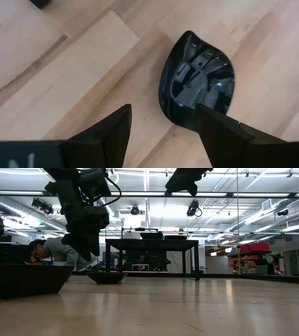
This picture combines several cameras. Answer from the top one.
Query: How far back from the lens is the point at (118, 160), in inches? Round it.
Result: ~3in
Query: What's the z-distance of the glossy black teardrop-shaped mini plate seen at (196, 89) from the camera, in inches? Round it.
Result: ~6in
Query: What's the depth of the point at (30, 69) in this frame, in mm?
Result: ~135mm
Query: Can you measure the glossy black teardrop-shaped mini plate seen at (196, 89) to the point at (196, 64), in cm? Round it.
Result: ~2cm
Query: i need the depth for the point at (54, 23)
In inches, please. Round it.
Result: ~5in
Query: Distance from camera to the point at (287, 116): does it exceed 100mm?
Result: Yep
